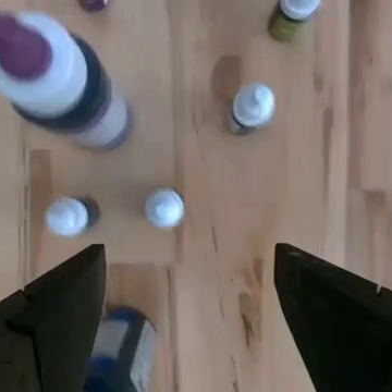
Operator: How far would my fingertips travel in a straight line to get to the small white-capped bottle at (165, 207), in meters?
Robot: 0.055 m
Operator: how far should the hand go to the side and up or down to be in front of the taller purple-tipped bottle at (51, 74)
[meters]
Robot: left by 0.042 m, up by 0.053 m
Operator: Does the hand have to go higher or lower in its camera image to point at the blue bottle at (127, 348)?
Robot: down
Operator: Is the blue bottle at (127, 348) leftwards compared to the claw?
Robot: yes
